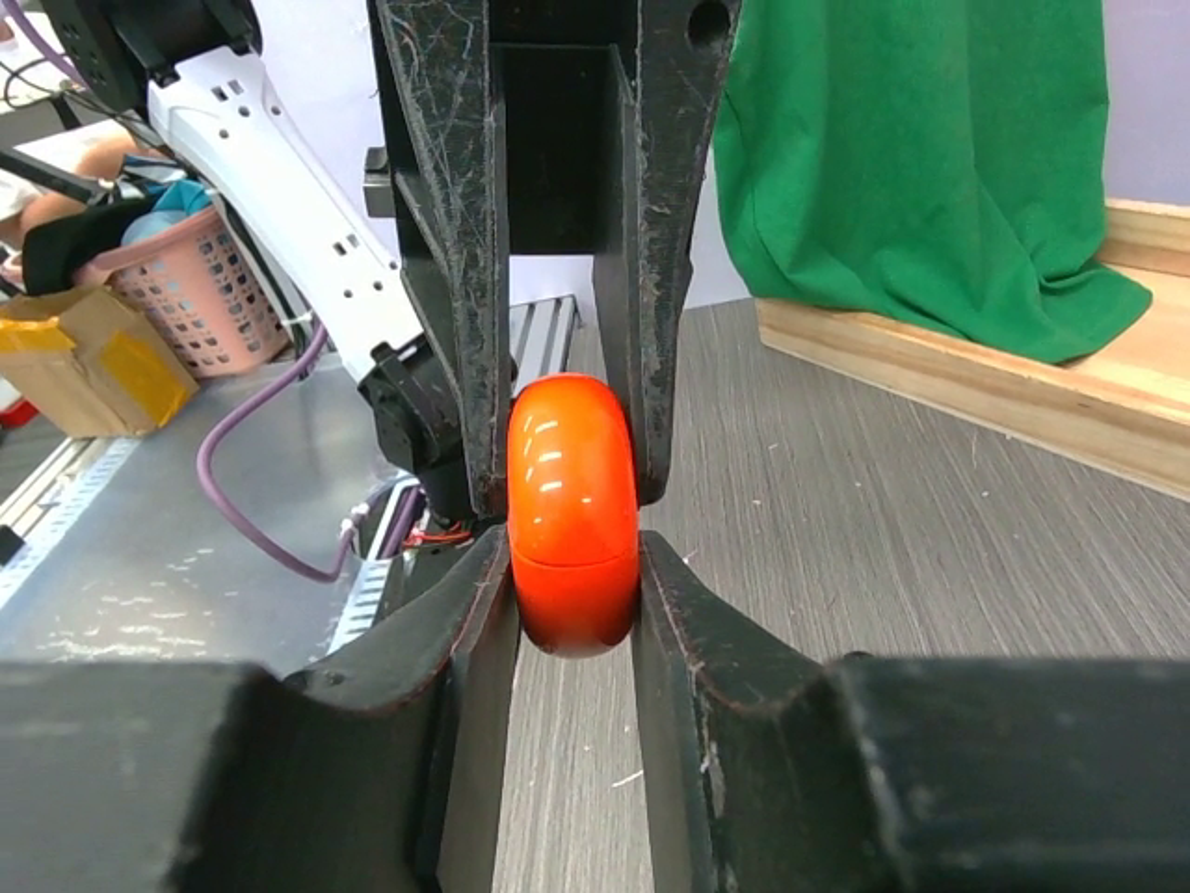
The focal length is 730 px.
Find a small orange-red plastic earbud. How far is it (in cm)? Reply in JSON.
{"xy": [571, 479], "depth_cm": 10.9}
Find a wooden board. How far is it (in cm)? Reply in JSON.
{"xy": [1112, 410], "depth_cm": 40.3}
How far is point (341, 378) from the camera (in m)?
0.77
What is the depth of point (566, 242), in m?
0.18
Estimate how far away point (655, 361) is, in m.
0.12
